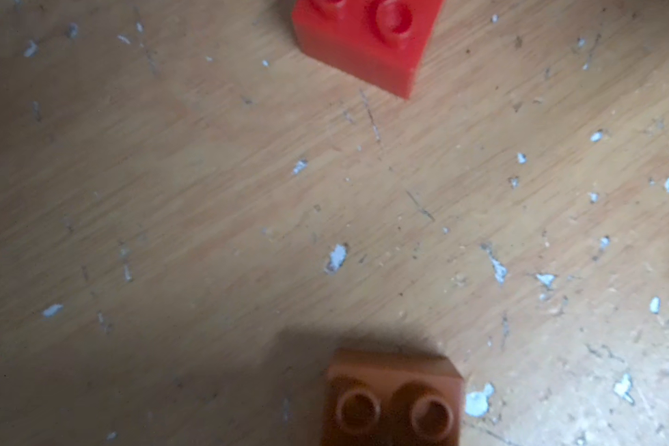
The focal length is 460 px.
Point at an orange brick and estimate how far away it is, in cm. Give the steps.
Position in the image: (391, 395)
Opposite edges: (325, 405), (459, 415)
Apparent span = √((459 - 325)² + (415 - 405)²) = 134 px
Real span ≈ 2.8 cm
Distance from the camera = focal length × real span / apparent span = 460 × 2.8 / 134 = 9.6 cm
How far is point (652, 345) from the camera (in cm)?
12.9
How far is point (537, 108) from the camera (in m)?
0.129
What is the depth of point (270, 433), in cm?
12.0
